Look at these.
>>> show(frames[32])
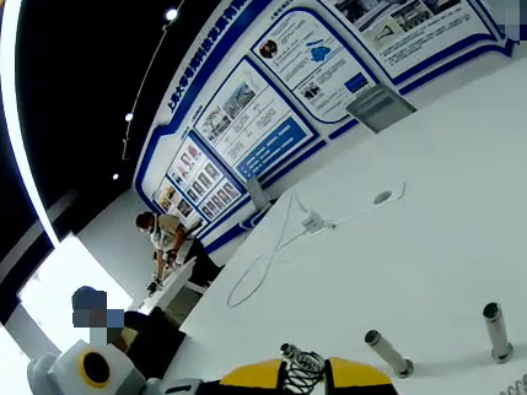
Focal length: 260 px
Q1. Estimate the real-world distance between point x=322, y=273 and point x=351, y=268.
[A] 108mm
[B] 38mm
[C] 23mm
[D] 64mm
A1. D

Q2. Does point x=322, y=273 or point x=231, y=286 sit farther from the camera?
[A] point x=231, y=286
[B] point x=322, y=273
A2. A

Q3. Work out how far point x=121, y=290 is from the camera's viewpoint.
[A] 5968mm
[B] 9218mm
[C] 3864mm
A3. C

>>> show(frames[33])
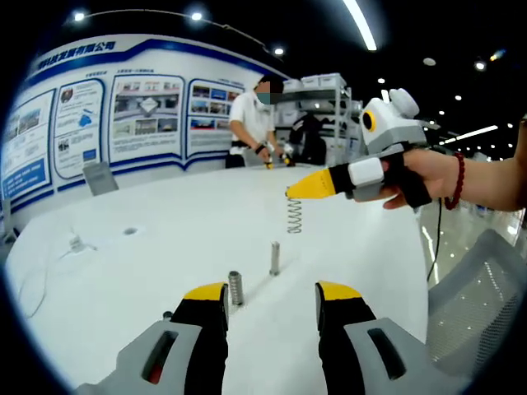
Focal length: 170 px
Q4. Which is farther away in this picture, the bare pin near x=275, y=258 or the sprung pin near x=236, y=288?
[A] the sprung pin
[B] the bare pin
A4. B

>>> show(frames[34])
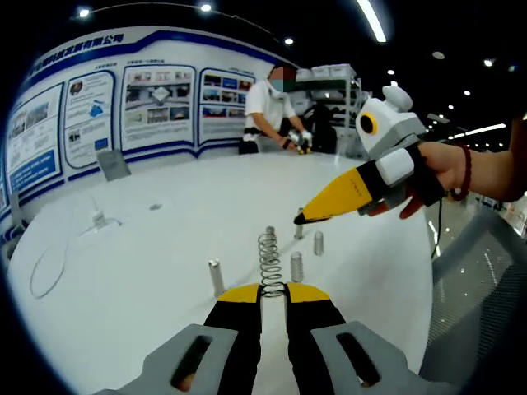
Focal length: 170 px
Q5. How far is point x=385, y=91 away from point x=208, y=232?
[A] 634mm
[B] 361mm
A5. B

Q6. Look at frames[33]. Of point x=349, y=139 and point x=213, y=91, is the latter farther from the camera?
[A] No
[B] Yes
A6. A

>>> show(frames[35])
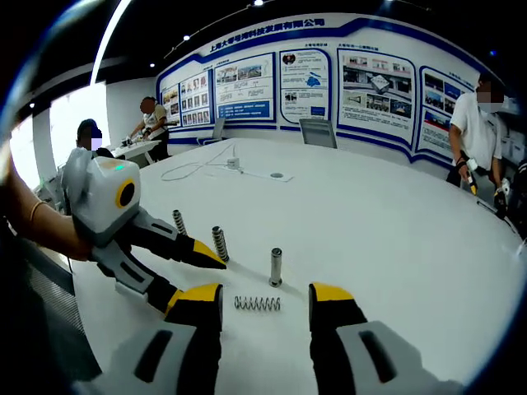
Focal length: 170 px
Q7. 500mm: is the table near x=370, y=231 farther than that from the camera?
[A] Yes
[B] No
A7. B

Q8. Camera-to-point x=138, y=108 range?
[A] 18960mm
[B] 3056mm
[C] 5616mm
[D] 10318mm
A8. B

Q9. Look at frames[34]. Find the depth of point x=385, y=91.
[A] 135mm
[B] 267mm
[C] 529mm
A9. A

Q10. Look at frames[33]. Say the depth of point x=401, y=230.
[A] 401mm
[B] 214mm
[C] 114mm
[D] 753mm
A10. A

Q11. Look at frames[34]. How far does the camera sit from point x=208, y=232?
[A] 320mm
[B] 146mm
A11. A

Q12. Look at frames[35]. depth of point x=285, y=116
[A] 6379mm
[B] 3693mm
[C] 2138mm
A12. C

